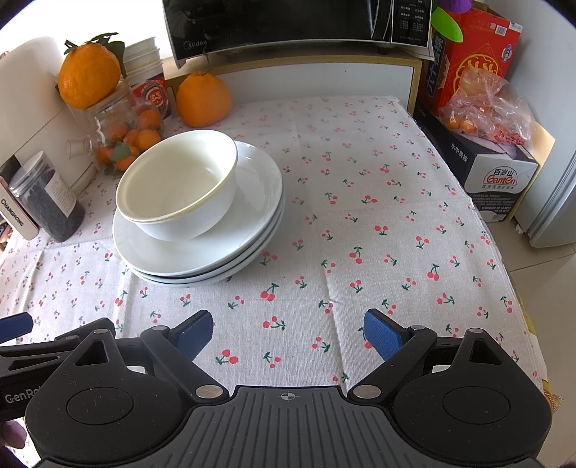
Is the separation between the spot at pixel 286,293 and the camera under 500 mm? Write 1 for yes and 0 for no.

1

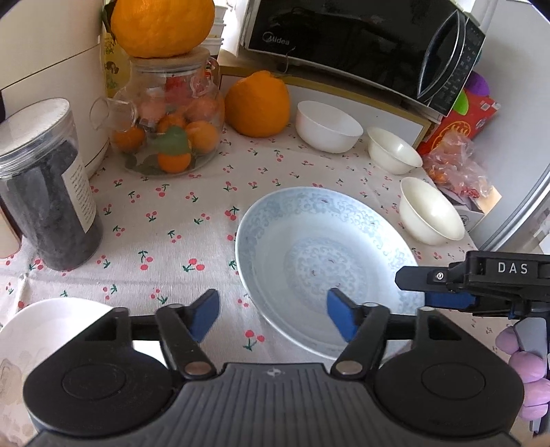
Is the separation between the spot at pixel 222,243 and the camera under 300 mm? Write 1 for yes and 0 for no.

1

